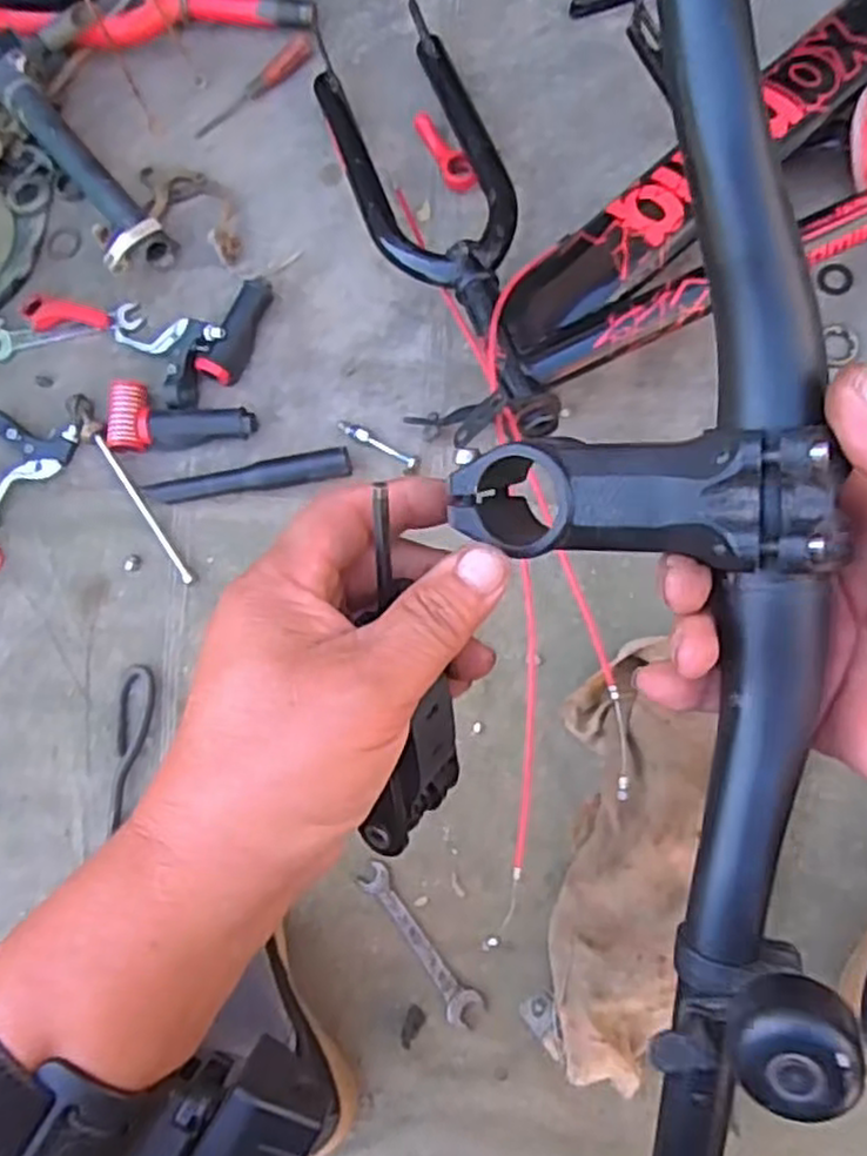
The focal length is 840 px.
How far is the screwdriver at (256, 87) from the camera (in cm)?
81.4
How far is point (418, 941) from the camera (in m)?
0.70
